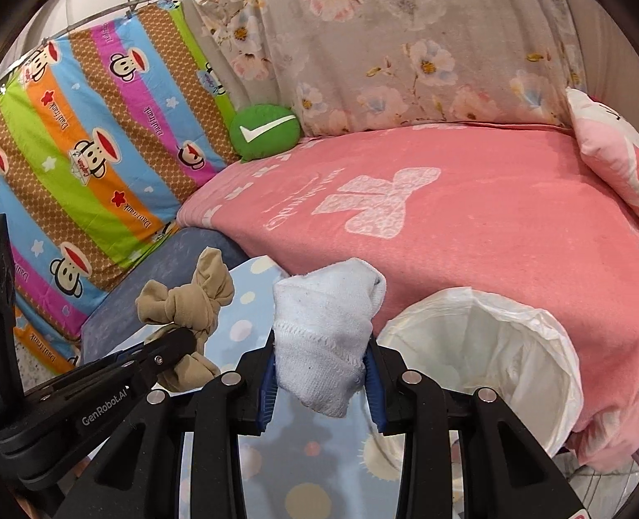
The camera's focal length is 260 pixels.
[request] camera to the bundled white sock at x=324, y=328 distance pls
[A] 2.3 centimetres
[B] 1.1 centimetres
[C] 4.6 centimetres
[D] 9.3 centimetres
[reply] D
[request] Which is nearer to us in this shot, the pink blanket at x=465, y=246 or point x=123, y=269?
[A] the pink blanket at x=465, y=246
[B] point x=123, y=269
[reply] A
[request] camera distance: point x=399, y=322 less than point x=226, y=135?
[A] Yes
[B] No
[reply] A
